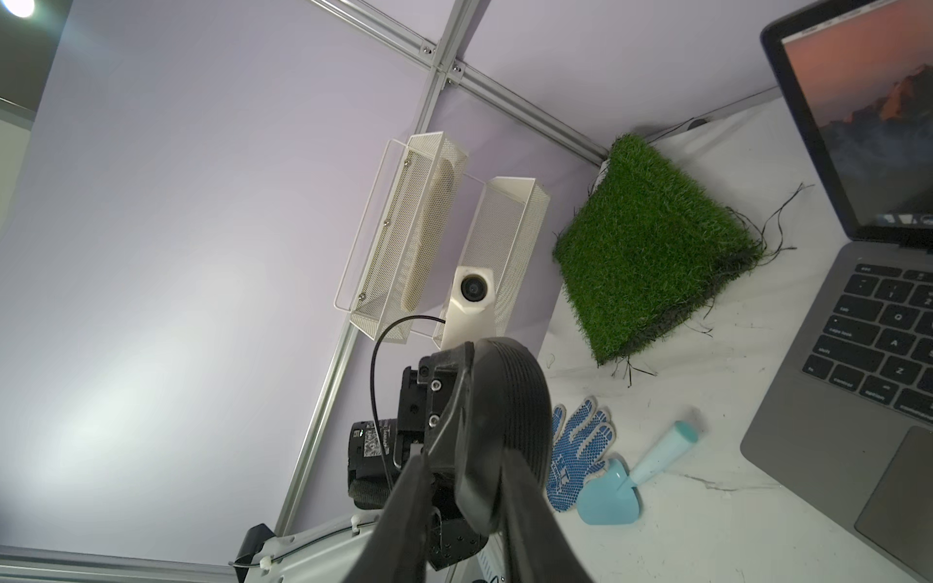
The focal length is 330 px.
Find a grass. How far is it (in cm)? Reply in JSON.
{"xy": [652, 248], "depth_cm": 48.2}
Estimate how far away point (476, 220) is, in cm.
67.3
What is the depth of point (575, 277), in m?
0.66
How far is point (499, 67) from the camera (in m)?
0.61
